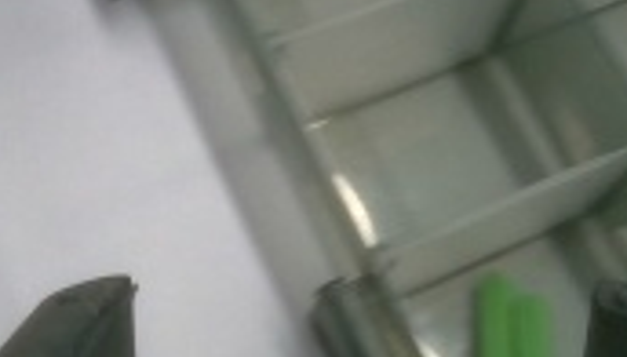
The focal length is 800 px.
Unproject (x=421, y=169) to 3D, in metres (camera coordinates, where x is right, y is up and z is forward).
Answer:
(0.026, 0.002, 0.195)

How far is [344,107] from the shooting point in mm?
197

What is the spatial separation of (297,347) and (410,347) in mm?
45

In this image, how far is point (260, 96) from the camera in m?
0.182

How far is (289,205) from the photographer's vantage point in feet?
0.619

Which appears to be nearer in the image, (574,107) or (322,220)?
(322,220)

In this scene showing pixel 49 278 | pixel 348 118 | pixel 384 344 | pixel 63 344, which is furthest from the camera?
pixel 348 118

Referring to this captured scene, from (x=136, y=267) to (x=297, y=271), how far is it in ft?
0.121

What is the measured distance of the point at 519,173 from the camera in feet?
0.646

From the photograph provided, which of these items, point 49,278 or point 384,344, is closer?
point 384,344

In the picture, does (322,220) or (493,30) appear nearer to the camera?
(322,220)

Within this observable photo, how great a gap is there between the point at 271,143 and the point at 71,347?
120 millimetres

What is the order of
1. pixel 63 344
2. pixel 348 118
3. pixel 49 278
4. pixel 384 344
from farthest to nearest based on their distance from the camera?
pixel 348 118 > pixel 49 278 > pixel 384 344 > pixel 63 344

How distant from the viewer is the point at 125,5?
0.681 ft

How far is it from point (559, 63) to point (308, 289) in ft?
0.249

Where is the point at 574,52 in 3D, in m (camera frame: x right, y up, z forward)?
(0.056, 0.026, 0.176)

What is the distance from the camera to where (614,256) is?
0.187 m

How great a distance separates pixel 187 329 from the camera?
0.175 m

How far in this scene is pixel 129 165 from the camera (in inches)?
7.47

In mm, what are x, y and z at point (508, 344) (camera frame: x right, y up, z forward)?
(44, -38, 178)

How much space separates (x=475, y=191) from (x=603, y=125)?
0.108ft

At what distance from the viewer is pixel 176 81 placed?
20.0 centimetres

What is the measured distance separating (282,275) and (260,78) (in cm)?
4.5
